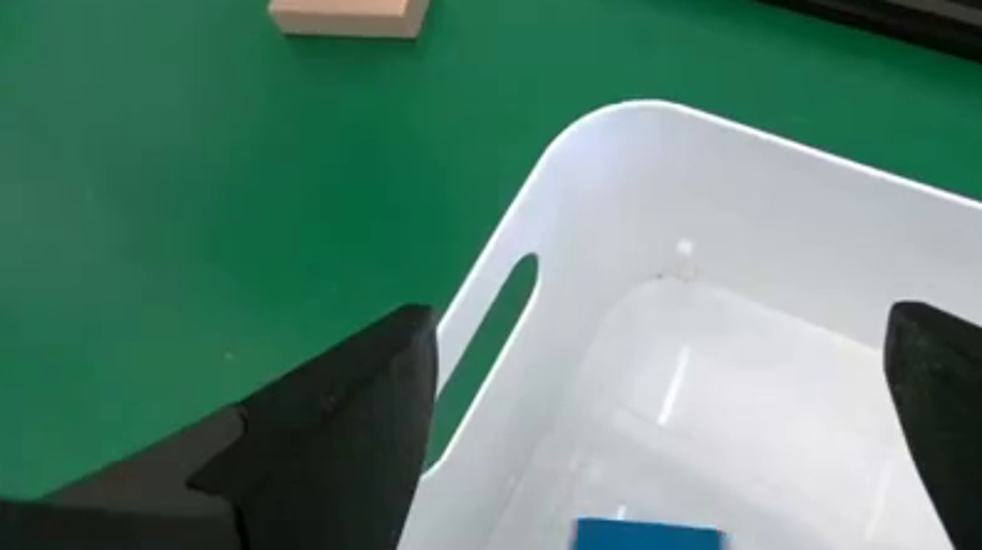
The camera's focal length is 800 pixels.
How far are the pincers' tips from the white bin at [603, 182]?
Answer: around 0.09 metres
